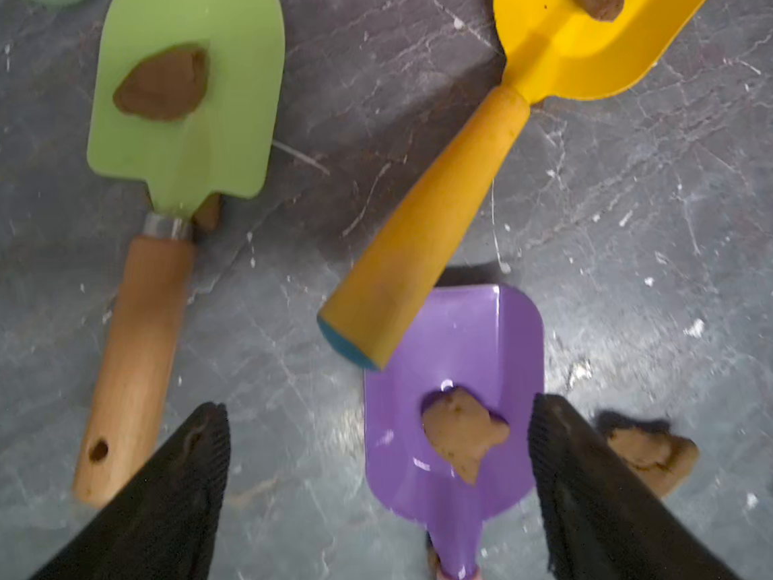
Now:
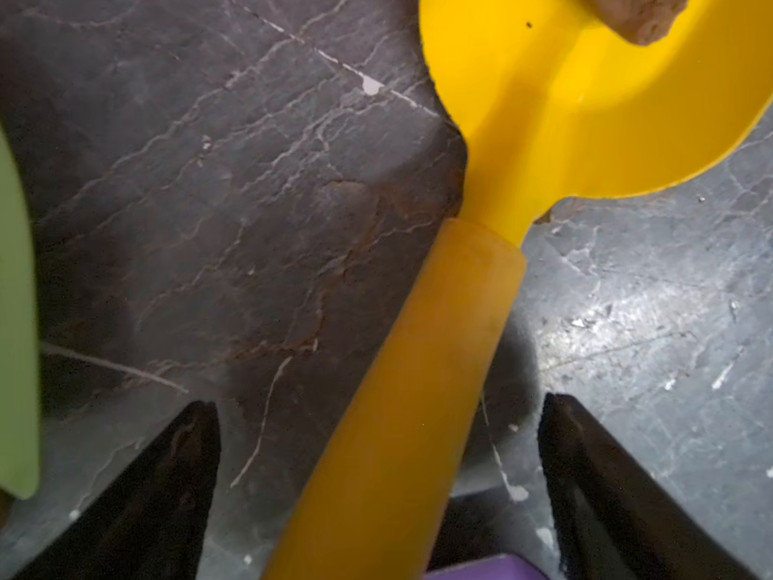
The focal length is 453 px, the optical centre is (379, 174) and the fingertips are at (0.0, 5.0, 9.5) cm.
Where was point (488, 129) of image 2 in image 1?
[518, 51]
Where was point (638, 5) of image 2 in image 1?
[599, 1]
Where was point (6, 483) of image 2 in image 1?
[235, 191]
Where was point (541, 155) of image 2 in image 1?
[542, 71]
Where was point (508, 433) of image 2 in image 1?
[504, 230]
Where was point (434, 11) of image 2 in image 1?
out of view
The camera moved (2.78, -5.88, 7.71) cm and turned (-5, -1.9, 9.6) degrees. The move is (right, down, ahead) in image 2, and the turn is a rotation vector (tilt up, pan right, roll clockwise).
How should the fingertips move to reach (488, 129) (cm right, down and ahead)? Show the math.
Same point in image 1: (518, 51)
Lens distortion: small, but non-square pixels can throw off triangulation
Depth by eye ≈ 9.1 cm
Right of the camera = (x - centre x) * depth / focal length = (488 - 379) * 9.1 / 453 = 2.2 cm
Down from the camera = (y - centre y) * depth / focal length = (129 - 174) * 9.1 / 453 = -0.9 cm
From the fingertips = (right, down, depth) - fingertips = (2.2, -0.9, 9.1) - (0.0, 5.0, 9.5) = (2.2, -5.9, -0.4) cm
Between the fingers? no
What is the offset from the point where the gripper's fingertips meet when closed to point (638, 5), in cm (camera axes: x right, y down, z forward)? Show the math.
Same point in image 1: (599, 1)
Lens distortion: small, but non-square pixels can throw off triangulation
Depth by eye ≈ 8.4 cm
Right of the camera ≈ 4.8 cm
Down from the camera ≈ -2.9 cm
From the fingertips = (right, down, depth) - fingertips = (4.8, -2.9, 8.4) - (0.0, 5.0, 9.5) = (4.8, -7.9, -1.1) cm
Between the fingers? no
